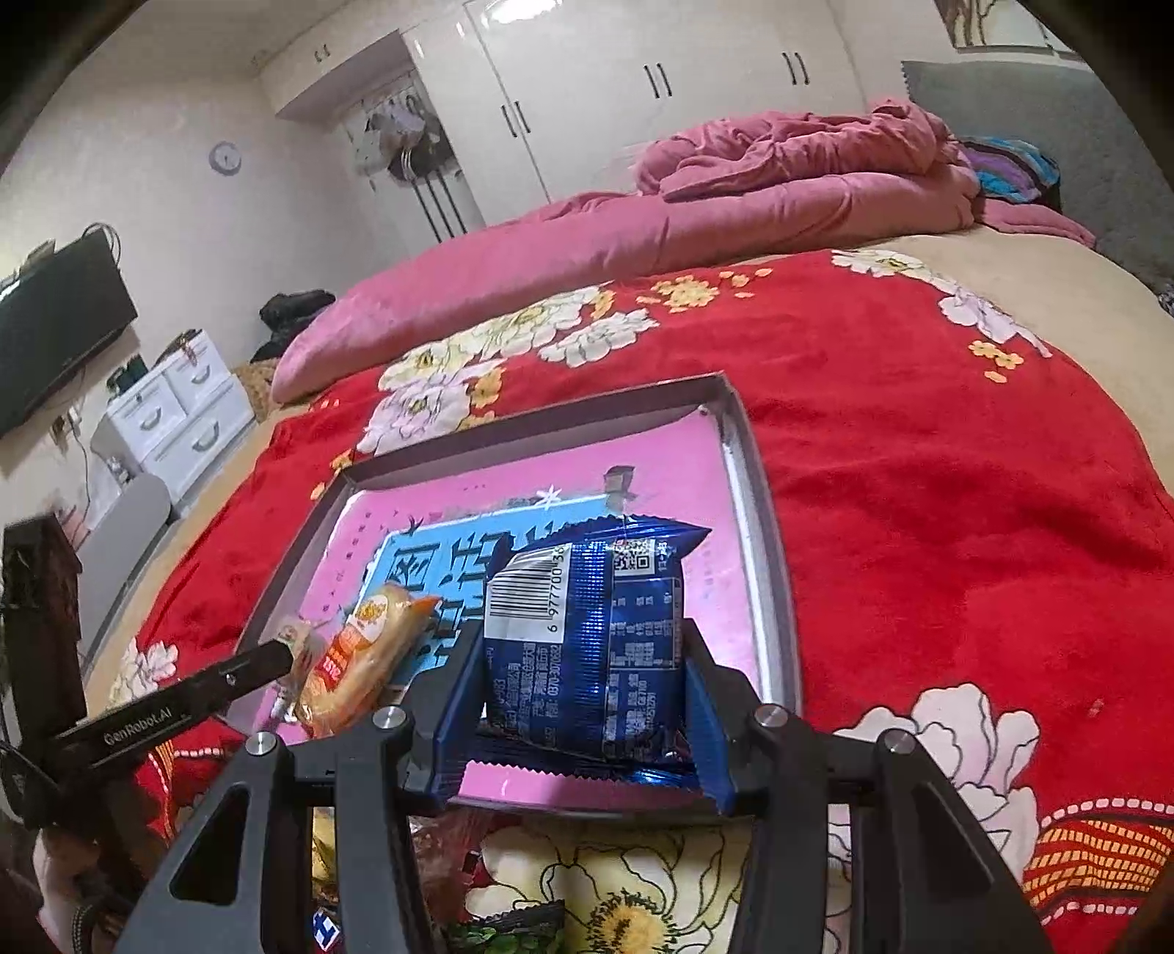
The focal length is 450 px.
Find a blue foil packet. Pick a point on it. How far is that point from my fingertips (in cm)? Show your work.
Where the fingertips would meet: pixel (585, 638), depth ≈ 12.9 cm
Blue foil packet: pixel (585, 607), depth ≈ 10.1 cm
Forward = object depth - fingertip depth = 10.1 - 12.9 = -2.8 cm
Right of the fingertips ≈ 0.0 cm
Down from the fingertips ≈ -1.5 cm
Distance = √(forward² + right² + down²) = √((-2.8)² + 0.0² + (-1.5)²) = 3.2 cm
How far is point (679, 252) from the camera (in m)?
0.53
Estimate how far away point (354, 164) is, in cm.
224.3
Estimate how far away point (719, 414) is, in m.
0.25
